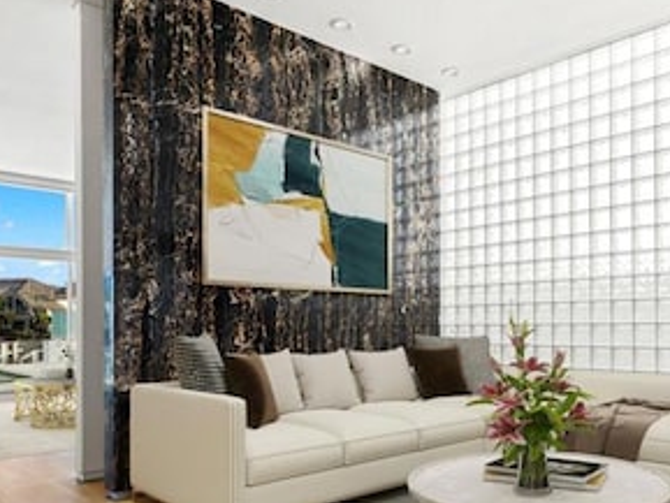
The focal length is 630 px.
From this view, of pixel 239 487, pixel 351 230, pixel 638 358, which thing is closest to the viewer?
pixel 239 487

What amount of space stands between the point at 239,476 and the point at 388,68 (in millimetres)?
3641

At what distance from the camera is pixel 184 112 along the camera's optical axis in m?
4.33

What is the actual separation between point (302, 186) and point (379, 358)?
4.51ft

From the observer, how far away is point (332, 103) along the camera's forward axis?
16.6 ft

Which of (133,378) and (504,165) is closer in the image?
(133,378)

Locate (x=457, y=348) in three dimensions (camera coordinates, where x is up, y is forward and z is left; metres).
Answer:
(-0.75, 4.71, -0.96)

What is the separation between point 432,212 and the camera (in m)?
5.72

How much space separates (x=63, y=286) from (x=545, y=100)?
7571mm

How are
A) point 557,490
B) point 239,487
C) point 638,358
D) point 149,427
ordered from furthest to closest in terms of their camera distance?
point 638,358 > point 149,427 > point 239,487 > point 557,490

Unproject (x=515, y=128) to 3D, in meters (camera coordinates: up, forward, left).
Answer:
(1.07, 5.46, -1.61)

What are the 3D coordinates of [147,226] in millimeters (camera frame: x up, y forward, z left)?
(129, 4123, 1076)

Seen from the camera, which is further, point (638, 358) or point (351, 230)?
point (351, 230)

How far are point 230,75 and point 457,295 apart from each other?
2.71 m

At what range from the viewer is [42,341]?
9.64m

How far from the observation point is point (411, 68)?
5395 mm

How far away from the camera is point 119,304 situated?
3977mm

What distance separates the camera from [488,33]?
15.3ft

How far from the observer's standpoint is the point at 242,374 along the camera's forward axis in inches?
141

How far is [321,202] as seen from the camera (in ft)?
16.1

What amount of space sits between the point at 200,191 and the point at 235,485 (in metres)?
2.02

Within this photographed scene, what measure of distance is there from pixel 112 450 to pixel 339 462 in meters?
1.40

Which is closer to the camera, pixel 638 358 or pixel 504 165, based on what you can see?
pixel 638 358
